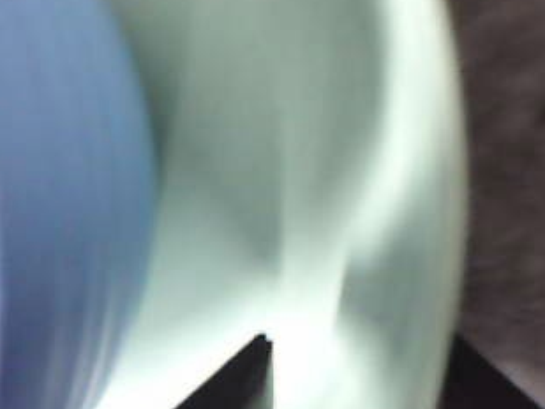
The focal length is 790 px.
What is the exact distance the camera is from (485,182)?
0.119m

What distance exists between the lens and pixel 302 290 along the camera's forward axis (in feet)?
0.445

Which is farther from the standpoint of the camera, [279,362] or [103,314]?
[279,362]

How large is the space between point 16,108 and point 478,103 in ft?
0.212

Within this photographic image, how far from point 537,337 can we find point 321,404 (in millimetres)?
38

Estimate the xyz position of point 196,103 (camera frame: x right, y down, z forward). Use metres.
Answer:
(-0.013, -0.018, 0.140)

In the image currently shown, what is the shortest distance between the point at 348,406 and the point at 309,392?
1.0 centimetres

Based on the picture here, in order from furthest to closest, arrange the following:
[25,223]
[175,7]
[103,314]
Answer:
[175,7] > [103,314] > [25,223]

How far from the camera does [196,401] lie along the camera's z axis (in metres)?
0.101

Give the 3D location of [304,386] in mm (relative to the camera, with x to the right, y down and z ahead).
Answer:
(6, 31, 137)

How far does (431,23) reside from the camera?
107mm

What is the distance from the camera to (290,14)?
12.8 centimetres

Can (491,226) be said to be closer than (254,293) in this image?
Yes

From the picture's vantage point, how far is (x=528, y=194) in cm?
11.6

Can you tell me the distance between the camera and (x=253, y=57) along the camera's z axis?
13.3 centimetres

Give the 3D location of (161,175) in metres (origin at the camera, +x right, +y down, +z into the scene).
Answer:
(-0.020, -0.005, 0.145)

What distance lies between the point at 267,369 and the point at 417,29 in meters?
0.053

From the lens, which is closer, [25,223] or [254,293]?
[25,223]

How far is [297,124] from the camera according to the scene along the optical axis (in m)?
0.131

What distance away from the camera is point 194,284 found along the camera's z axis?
5.78 inches

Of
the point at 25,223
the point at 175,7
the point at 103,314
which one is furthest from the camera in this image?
the point at 175,7

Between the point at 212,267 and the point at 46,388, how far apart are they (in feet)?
0.148

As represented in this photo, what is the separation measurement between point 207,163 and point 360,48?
0.119 ft
